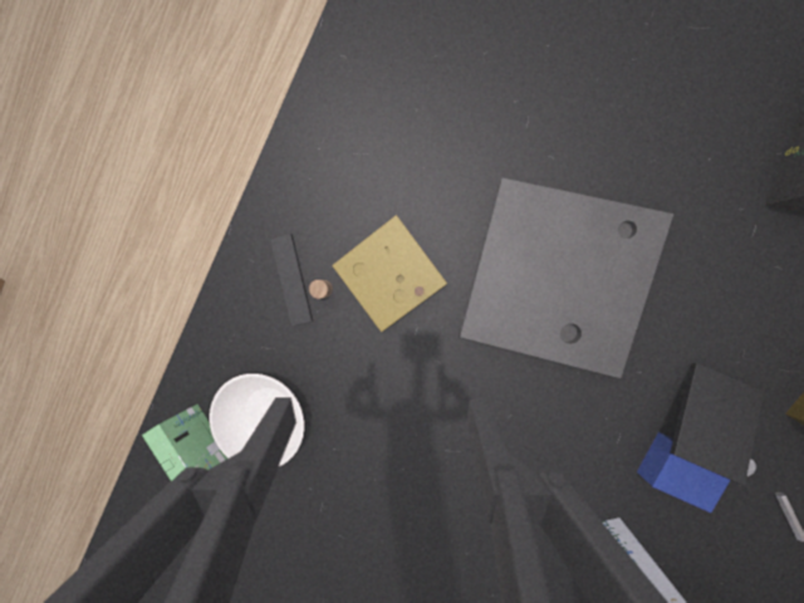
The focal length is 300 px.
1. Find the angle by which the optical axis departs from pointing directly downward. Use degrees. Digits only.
7
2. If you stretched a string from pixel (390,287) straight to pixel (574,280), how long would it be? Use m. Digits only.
0.232
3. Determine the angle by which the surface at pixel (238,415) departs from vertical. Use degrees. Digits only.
51
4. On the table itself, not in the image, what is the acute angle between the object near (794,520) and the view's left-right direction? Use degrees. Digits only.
63
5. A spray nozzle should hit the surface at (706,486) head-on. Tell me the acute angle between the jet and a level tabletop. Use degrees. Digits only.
90
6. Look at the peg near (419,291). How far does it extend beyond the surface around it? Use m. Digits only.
0.007
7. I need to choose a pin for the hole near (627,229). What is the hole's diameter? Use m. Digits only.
0.022
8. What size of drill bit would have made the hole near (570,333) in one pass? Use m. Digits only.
0.026
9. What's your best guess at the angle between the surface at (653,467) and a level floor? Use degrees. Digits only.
89
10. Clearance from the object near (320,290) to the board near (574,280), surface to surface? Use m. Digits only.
0.186
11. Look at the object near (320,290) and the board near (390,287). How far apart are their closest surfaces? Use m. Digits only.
0.021
